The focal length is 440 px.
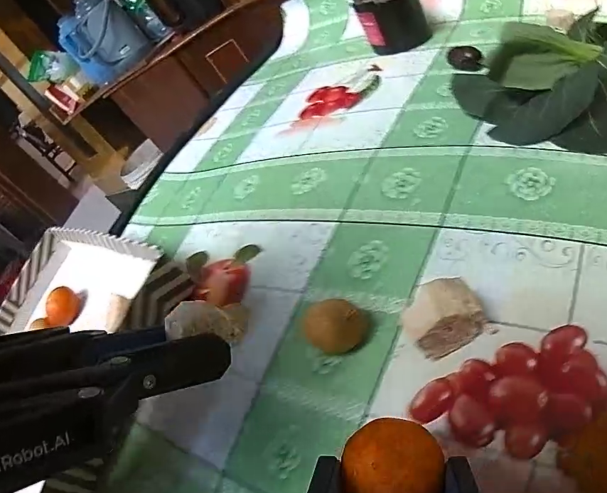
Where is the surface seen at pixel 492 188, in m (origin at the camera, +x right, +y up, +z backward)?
(0.091, 0.032, -0.202)

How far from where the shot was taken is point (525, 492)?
0.111 m

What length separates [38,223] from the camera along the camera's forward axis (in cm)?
333.8

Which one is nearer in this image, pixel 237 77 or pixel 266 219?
pixel 266 219

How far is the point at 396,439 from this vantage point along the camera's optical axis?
104 mm

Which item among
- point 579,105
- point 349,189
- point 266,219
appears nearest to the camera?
point 579,105

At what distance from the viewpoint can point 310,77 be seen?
1.344ft

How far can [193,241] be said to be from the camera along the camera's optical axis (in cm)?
31.3

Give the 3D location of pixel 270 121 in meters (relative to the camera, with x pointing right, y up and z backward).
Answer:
(-0.032, 0.112, -0.380)

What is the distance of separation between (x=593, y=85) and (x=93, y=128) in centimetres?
208.4

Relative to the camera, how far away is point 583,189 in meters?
0.175

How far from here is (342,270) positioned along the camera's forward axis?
0.712 ft

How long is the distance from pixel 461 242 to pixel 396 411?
8.3cm

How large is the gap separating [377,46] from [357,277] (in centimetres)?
25.5

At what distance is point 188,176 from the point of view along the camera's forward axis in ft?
1.298

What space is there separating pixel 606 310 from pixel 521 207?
6.7 centimetres

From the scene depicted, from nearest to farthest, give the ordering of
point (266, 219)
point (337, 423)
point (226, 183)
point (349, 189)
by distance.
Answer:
point (337, 423) → point (349, 189) → point (266, 219) → point (226, 183)

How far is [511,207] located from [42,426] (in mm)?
201

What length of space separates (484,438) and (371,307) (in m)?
0.079

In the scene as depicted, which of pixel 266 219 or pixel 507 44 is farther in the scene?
pixel 266 219

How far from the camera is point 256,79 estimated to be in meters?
0.483

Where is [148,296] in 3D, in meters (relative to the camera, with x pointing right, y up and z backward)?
(-0.091, -0.025, -0.245)

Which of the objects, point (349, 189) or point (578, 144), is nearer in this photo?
point (578, 144)
